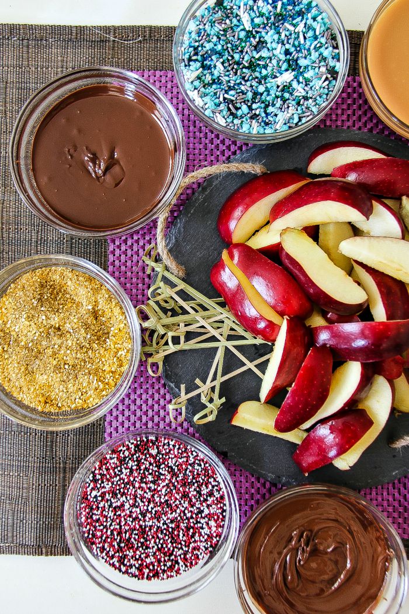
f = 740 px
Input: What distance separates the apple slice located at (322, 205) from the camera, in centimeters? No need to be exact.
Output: 46 cm.
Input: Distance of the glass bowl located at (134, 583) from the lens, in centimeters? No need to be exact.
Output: 50 cm.
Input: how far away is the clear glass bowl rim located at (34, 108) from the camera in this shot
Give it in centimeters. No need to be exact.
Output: 51 cm.
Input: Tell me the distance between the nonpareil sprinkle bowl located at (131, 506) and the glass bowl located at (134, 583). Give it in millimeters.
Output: 57 mm.
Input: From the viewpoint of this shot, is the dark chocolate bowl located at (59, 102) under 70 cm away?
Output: Yes.
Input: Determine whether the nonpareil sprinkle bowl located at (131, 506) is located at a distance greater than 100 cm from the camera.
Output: No.
